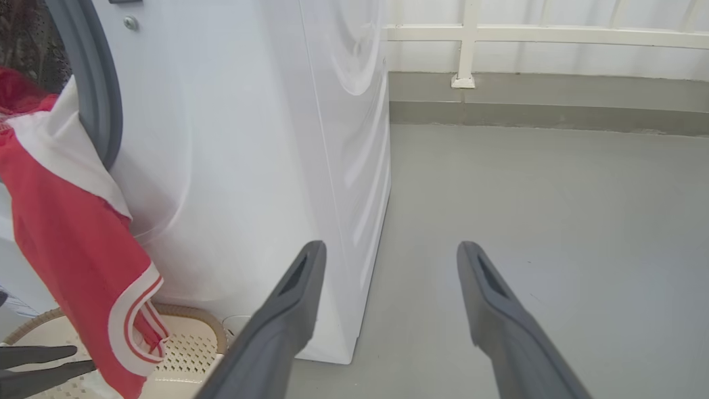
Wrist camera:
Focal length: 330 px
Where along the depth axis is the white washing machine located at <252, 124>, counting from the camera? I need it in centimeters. That's 21.0 cm.
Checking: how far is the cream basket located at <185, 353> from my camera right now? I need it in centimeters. 42.9 cm or so.
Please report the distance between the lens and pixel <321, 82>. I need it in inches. About 9.7 in.
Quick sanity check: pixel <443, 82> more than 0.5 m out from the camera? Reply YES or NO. YES
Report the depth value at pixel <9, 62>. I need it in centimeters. Looks like 41.3 cm.
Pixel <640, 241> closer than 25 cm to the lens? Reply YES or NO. NO
